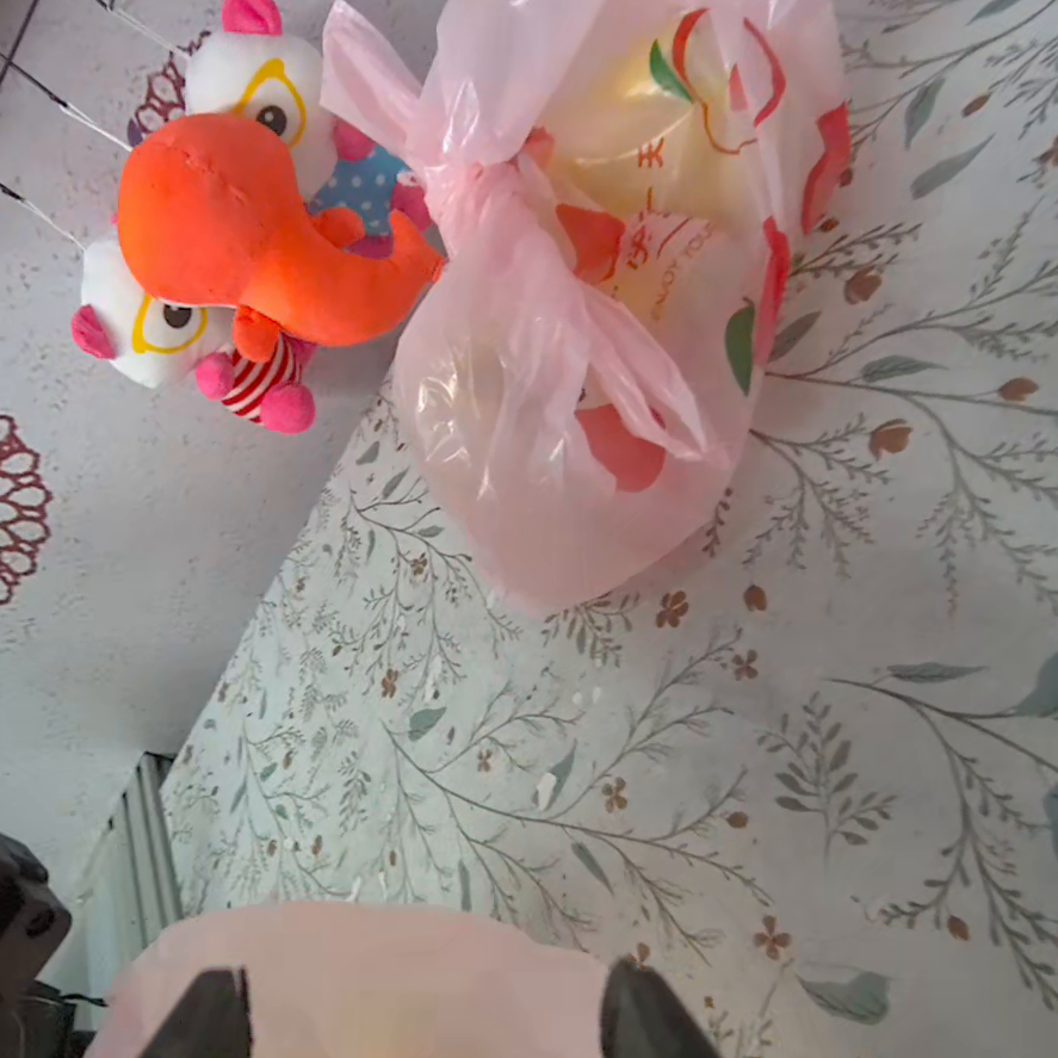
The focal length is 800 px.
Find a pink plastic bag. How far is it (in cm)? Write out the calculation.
Location: (607, 129)
Endpoints: (424, 300), (828, 202)
Size in the image = √((828 − 424)² + (300 − 202)²) = 416 px
Actual size ≈ 18.5 cm
Depth = focal length × actual size / size in the image = 800 × 18.5 / 416 = 35.6 cm
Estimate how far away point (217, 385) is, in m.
0.598
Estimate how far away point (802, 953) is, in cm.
26.5
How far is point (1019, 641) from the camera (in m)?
0.250
